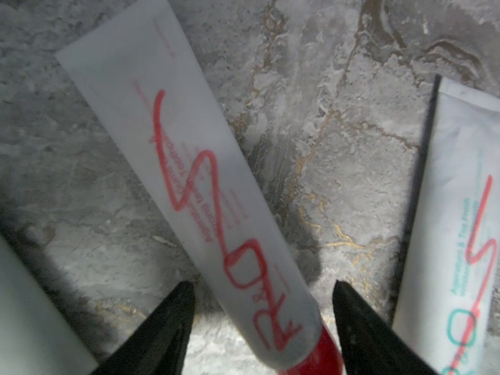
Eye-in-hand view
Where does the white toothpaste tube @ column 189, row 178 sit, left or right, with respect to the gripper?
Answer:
left
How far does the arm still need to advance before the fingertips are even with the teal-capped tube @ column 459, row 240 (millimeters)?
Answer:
11mm
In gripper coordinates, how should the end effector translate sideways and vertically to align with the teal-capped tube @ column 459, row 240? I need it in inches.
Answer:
right by 3.4in; up by 0.8in
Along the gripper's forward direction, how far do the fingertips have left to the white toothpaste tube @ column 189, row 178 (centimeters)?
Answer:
0.9cm
